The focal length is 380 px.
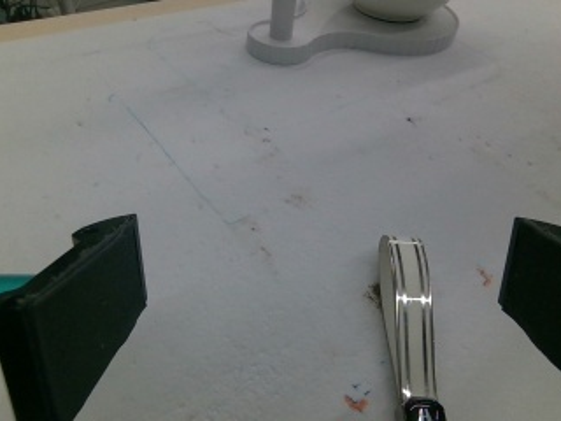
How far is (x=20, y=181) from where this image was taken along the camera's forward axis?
21.0 centimetres

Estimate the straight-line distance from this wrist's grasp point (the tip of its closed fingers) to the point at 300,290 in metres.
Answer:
0.07

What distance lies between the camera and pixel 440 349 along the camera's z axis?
168mm

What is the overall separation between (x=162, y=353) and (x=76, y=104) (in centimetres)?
19.2

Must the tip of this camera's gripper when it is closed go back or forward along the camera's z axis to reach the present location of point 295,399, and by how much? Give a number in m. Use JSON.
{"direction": "forward", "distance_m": 0.035}

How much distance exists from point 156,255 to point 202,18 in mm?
281

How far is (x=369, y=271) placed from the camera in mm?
192

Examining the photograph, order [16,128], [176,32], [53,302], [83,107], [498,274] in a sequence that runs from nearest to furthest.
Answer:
1. [53,302]
2. [498,274]
3. [16,128]
4. [83,107]
5. [176,32]

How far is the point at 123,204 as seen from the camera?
0.675 ft

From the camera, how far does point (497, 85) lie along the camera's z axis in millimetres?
340

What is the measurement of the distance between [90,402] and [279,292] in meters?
0.09

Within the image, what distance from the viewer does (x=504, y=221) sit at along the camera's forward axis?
0.736 feet

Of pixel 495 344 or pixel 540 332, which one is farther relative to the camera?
pixel 495 344

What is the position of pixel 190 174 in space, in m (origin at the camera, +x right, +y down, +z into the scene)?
(-0.053, -0.021, 0.226)

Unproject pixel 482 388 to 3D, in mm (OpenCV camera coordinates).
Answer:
(85, 75, 158)

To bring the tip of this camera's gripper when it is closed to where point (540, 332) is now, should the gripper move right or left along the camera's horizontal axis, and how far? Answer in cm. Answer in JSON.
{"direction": "right", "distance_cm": 4.5}

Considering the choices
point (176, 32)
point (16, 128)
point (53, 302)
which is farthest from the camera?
point (176, 32)

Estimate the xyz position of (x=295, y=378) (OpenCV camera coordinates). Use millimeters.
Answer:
(6, 68, 154)

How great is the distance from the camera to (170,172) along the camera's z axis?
226mm

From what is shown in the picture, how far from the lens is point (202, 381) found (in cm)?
15.0

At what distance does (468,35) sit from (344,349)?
39.5 centimetres

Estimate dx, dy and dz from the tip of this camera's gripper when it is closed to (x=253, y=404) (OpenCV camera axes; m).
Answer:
(-0.021, 0.067, 0.033)

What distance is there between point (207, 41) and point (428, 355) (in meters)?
0.31

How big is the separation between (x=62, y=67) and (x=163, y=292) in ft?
0.72

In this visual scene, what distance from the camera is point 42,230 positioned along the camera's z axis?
7.46 inches

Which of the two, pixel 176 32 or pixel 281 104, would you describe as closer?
pixel 281 104
